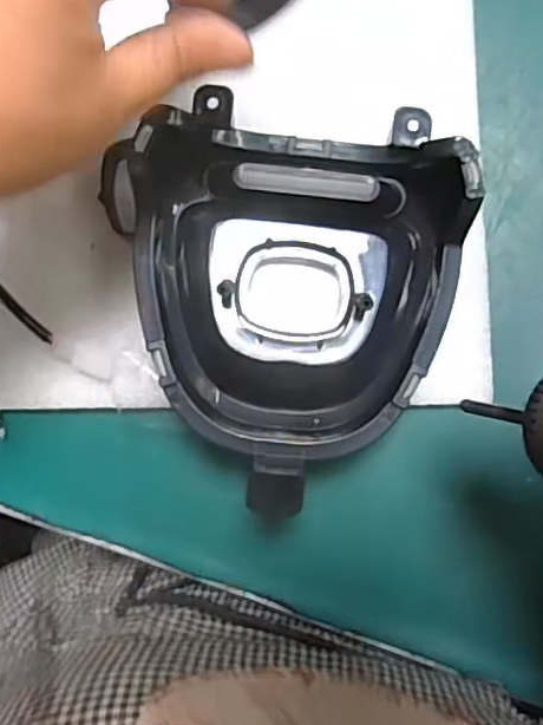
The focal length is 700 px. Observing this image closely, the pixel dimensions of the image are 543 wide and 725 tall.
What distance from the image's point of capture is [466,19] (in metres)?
0.307

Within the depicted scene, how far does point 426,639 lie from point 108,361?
7.40 inches

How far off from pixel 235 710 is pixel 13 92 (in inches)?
8.03

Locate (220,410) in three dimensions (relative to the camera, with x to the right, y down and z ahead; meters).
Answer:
(-0.020, 0.018, 0.284)

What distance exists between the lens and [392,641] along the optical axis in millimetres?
324

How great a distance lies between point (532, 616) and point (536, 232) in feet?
0.561

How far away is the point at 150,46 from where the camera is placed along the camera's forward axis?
19.5 cm

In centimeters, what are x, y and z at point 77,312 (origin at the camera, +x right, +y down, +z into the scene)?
(-8.8, -2.4, 32.3)

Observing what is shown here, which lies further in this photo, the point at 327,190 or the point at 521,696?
the point at 521,696

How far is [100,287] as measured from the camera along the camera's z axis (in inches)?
12.76

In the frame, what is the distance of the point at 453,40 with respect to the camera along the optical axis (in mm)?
310

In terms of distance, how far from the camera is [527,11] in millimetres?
309

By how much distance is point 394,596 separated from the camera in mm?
327

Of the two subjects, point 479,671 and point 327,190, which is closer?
point 327,190

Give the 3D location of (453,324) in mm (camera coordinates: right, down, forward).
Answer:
(83, -18, 312)

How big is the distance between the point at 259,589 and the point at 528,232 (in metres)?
0.205

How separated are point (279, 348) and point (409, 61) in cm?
15.6

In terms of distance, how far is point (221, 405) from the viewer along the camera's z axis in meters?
0.285

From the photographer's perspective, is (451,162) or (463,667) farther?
(463,667)

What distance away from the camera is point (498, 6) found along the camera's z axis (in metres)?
0.308

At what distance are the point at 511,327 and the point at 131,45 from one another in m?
0.208
